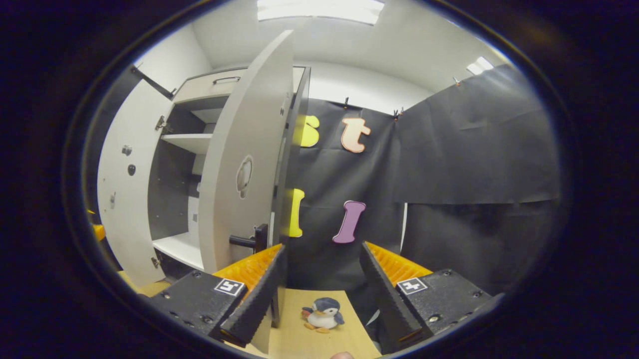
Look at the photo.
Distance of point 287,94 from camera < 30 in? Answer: Yes
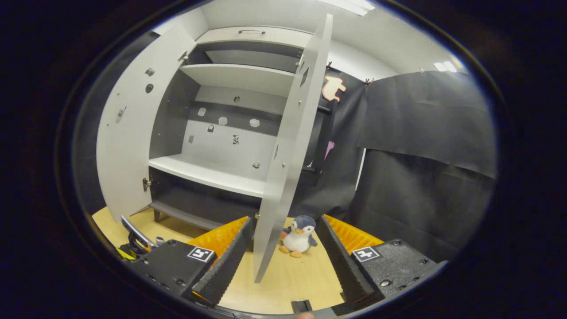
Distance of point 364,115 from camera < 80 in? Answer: Yes
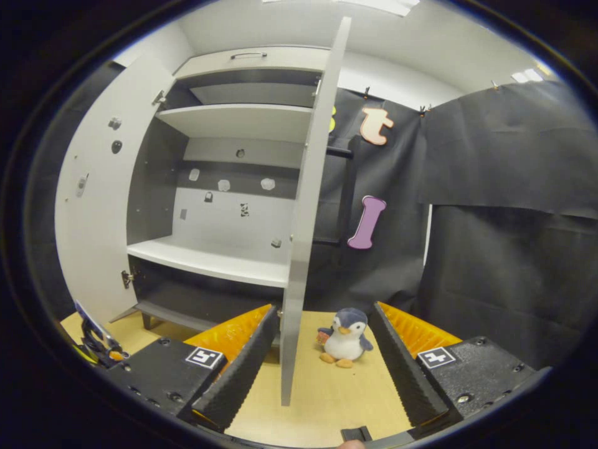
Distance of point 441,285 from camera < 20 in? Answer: No
